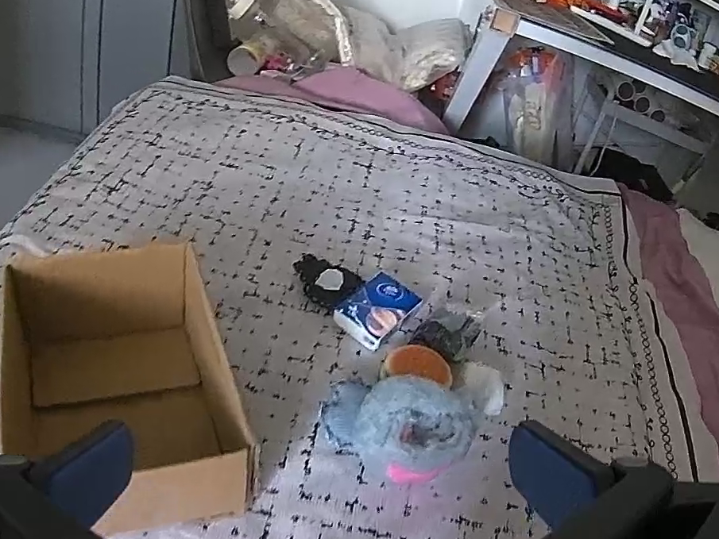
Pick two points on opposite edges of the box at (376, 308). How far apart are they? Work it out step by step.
Physical size ≈ 5.2 cm
Edge pixels: (357, 289), (396, 328)
Size in the image = √((396 − 357)² + (328 − 289)²) = 55 px
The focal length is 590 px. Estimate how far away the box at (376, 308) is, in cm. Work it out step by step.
Distance from the camera = focal length × physical size / size in the image = 590 × 5.2 / 55 = 55.8 cm
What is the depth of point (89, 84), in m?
1.486
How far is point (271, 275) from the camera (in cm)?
59.7
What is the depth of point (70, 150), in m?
1.549
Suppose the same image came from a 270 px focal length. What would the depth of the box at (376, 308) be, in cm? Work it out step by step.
Distance from the camera = focal length × physical size / size in the image = 270 × 5.2 / 55 = 25.5 cm
